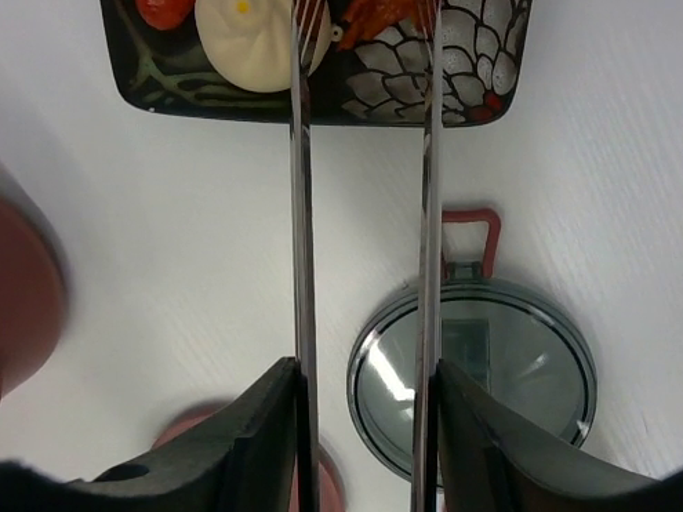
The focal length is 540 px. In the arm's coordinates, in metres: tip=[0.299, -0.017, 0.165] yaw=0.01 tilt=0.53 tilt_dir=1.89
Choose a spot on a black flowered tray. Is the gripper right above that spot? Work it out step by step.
Black flowered tray: pixel (369, 84)
Where the gripper would land: (419, 235)
Error right in the image ~ -0.023 m
Error up in the image ~ 0.075 m
Image right, in the arm's axes = (cos(yaw), sin(yaw)) = (cos(0.01), sin(0.01)) = (1.000, 0.010)
Image up, in the arm's axes = (-sin(yaw), cos(yaw)) = (-0.010, 1.000)
Move = error right * image right + error up * image up = -0.023 * (1.000, 0.010) + 0.075 * (-0.010, 1.000) = (-0.024, 0.075) m
Target = tip + move = (0.299, -0.017) + (-0.024, 0.075) = (0.275, 0.058) m
Distance to move = sqrt((-0.024)**2 + 0.075**2) = 0.079 m
Lined up (within 0.02 m)? 0.079 >= 0.02, so no
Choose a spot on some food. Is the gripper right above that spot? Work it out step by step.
Food: pixel (246, 2)
Where the gripper would land: (419, 235)
Error right in the image ~ -0.066 m
Error up in the image ~ 0.107 m
Image right, in the arm's axes = (cos(yaw), sin(yaw)) = (cos(0.01), sin(0.01)) = (1.000, 0.010)
Image up, in the arm's axes = (-sin(yaw), cos(yaw)) = (-0.010, 1.000)
Move = error right * image right + error up * image up = -0.066 * (1.000, 0.010) + 0.107 * (-0.010, 1.000) = (-0.067, 0.106) m
Target = tip + move = (0.299, -0.017) + (-0.067, 0.106) = (0.232, 0.089) m
Distance to move = sqrt((-0.067)**2 + 0.106**2) = 0.125 m
Lined up (within 0.02 m)? 0.125 >= 0.02, so no
